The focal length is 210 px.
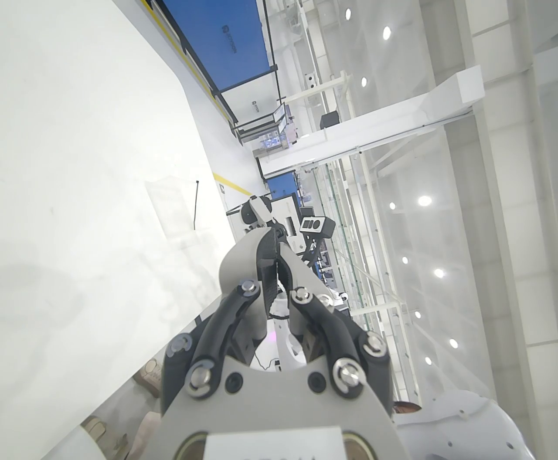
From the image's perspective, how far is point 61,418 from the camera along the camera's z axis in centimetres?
13.7

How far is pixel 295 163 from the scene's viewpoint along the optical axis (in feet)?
11.036

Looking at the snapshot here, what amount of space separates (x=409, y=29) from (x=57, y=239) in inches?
158.90

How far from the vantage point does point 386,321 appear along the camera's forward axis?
440.6cm

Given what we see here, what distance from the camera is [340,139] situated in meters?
3.017

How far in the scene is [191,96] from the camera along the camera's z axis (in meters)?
1.982

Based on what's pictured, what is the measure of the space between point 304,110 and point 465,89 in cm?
280.4

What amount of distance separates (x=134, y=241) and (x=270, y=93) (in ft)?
11.245

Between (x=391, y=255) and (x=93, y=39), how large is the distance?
4.711m

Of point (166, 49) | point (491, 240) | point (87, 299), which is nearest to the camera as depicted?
point (87, 299)

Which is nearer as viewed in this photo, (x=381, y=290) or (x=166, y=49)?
(x=166, y=49)

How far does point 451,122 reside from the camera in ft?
8.017

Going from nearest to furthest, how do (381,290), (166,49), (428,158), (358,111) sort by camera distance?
(166,49), (428,158), (358,111), (381,290)

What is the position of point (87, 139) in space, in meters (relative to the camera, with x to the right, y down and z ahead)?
(-0.222, -0.123, 0.229)

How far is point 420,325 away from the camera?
375.1cm

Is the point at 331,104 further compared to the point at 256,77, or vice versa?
the point at 331,104

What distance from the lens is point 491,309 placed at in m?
2.461

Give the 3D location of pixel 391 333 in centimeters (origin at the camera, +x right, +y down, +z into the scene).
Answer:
(261.1, 198.8, 438.7)

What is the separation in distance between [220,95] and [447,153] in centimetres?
312.3

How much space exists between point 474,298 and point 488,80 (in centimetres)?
258.2

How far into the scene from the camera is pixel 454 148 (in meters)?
2.491

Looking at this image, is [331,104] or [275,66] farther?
[331,104]

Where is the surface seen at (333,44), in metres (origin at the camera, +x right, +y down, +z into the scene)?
(1.128, -3.813, 3.696)
